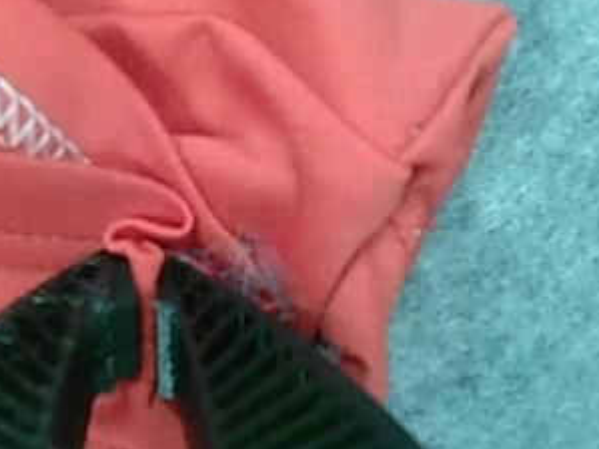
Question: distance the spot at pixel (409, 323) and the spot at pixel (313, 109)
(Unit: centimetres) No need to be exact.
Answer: 4 cm

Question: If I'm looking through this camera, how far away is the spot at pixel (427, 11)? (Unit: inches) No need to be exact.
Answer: 5 in

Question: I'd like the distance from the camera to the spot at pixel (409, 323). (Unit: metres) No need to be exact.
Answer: 0.14 m

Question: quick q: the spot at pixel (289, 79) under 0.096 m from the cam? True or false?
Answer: false

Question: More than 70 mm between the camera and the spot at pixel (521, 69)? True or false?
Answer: true

